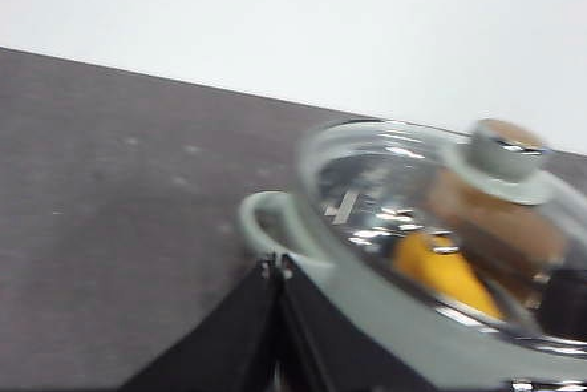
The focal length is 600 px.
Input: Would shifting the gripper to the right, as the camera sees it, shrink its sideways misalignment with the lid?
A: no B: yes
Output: B
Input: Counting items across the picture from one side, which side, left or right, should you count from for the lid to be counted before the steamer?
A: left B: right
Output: B
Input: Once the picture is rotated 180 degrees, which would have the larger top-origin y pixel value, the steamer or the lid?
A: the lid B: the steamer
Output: A
